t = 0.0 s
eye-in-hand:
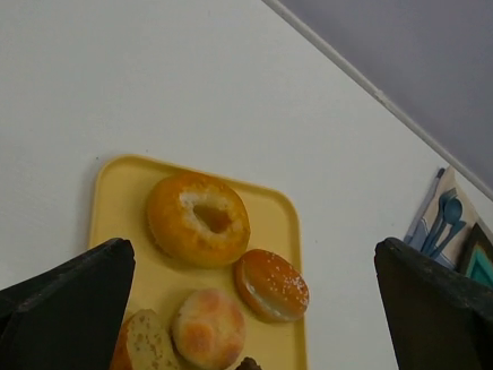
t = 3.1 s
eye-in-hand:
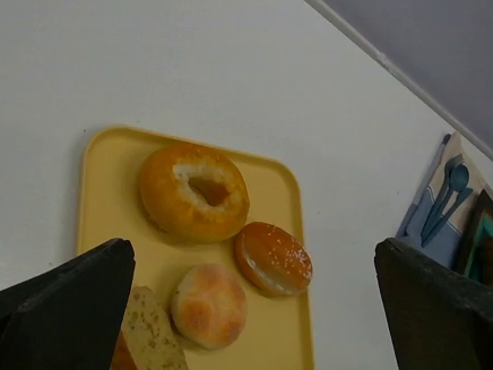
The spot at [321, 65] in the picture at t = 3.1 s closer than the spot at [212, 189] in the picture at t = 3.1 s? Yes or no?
No.
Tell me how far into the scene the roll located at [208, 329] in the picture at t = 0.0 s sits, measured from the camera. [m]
0.348
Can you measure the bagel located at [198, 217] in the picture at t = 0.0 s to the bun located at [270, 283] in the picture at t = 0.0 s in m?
0.090
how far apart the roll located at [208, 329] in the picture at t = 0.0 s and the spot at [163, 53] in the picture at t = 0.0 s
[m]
0.278
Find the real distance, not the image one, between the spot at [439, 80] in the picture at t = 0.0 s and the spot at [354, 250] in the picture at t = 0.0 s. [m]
0.315
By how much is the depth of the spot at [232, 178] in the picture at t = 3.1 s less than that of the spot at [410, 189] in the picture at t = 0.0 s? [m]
0.274
